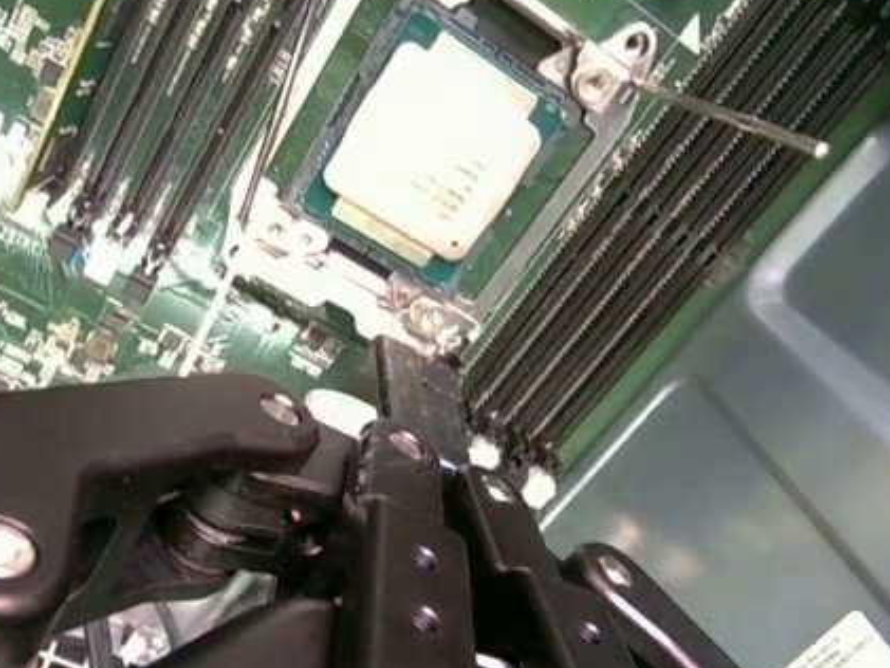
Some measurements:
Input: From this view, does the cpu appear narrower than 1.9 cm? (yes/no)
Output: no
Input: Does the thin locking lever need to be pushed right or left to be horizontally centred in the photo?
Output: left
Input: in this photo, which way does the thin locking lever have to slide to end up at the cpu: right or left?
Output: left
